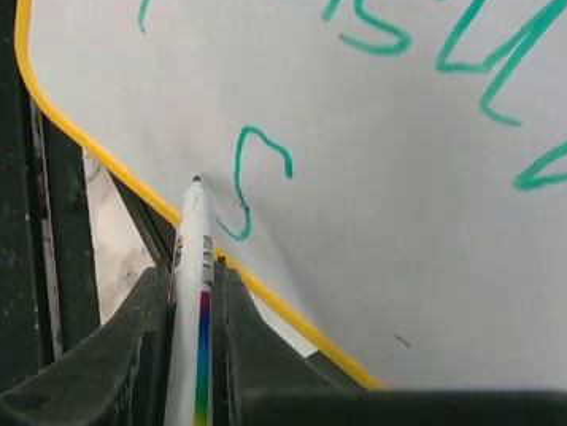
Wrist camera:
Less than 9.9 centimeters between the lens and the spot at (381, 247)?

No

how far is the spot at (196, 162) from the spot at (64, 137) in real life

0.136 meters

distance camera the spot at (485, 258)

0.172 meters

